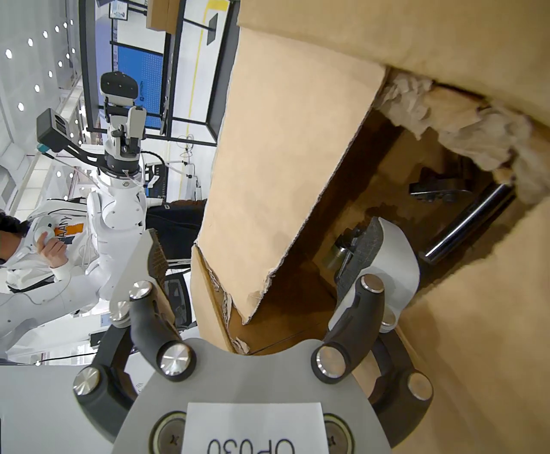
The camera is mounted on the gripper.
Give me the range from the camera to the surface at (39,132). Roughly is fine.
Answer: About 27 centimetres
